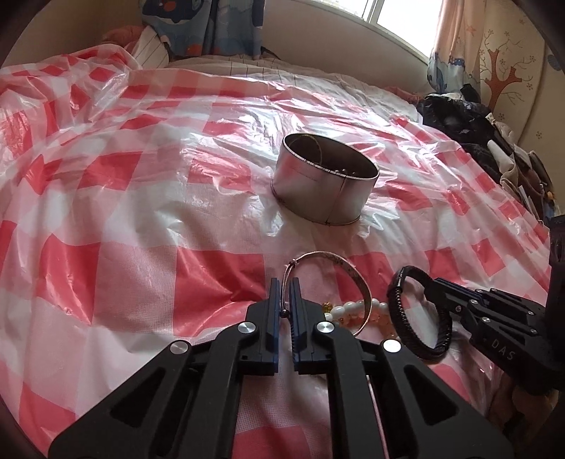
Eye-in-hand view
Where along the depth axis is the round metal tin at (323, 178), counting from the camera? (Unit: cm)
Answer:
16.2 cm
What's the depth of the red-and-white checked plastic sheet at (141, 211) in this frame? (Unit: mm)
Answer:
129 mm
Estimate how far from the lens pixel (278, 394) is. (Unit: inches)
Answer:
3.2 in
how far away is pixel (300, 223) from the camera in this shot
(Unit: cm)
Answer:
17.6 cm
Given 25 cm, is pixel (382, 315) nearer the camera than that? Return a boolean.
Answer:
true
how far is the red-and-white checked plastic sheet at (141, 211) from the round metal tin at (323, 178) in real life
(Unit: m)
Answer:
0.137 m
